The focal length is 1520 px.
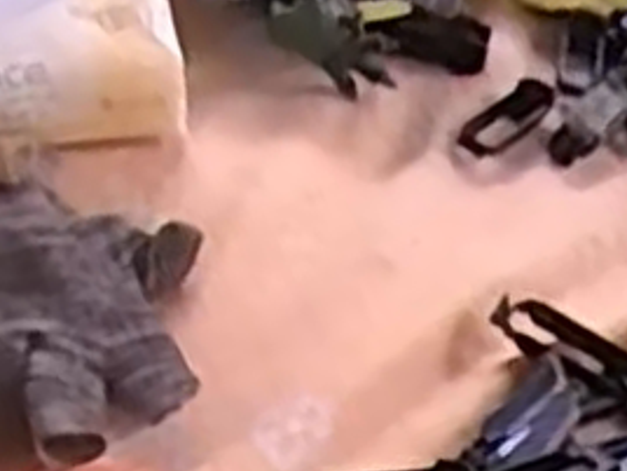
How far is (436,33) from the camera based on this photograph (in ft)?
2.054

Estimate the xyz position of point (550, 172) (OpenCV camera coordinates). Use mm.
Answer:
(91, -24, 594)

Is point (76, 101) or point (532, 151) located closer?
point (76, 101)

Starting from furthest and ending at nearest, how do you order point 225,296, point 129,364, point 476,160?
1. point 476,160
2. point 225,296
3. point 129,364

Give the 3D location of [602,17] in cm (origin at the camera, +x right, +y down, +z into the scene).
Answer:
(12.5, -9.4, 67.1)

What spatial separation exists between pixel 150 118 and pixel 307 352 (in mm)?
119

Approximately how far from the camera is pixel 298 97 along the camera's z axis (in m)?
0.603

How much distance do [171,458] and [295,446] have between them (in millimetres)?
38

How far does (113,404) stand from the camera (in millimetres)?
457

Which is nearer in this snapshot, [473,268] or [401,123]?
[473,268]

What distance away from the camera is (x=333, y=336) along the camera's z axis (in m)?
0.508

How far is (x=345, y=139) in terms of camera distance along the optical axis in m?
0.586

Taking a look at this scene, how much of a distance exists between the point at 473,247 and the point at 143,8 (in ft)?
0.479

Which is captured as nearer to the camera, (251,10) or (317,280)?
(317,280)

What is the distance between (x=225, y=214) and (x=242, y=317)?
0.050 m

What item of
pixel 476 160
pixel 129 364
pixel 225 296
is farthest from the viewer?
pixel 476 160

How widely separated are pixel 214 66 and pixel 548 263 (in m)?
0.160

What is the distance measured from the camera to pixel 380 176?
0.577m

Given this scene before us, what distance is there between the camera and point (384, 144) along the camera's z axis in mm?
589

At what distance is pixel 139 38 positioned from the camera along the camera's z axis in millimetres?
545

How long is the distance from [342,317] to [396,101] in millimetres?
127

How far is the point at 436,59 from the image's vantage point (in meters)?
0.626

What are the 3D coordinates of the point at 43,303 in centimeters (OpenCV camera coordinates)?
(-8.2, 2.1, 45.7)
